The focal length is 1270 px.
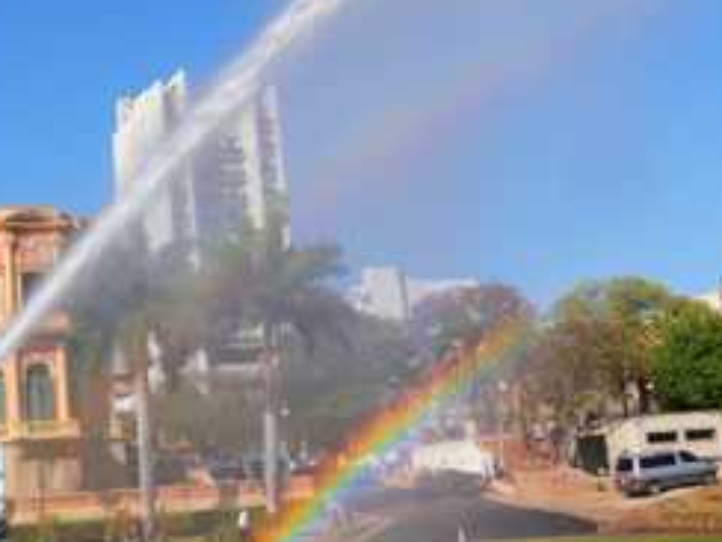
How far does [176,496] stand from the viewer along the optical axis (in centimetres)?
6476

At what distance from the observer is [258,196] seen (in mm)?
36454

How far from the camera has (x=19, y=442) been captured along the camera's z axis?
71.8 m

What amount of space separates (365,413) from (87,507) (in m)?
15.9

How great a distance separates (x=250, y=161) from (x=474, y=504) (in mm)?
35464

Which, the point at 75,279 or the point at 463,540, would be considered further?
the point at 463,540

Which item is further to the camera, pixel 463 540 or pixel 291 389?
pixel 291 389

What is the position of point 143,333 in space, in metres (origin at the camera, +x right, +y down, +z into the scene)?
(-9.57, 2.76, 55.26)

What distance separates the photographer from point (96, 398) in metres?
70.1

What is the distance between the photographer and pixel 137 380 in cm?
5721

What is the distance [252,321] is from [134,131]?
79.4 ft

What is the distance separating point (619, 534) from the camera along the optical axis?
43.0 meters

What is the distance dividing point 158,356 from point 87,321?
397 centimetres

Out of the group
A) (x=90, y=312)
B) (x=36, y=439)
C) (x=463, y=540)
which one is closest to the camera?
(x=463, y=540)

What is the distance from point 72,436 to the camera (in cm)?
7344

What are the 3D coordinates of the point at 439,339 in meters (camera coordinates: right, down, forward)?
(3.68, 3.30, 62.39)

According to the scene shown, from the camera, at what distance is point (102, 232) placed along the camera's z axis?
18079mm

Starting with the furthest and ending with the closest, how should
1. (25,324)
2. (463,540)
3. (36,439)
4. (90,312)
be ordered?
(36,439) > (90,312) > (463,540) > (25,324)

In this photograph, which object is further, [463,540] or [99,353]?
[99,353]

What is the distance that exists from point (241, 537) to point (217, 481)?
77.0 ft

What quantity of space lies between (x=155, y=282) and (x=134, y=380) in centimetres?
486

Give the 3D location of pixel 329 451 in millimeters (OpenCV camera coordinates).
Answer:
(-1559, 8780, 61982)

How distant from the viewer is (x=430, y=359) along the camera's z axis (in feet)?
211
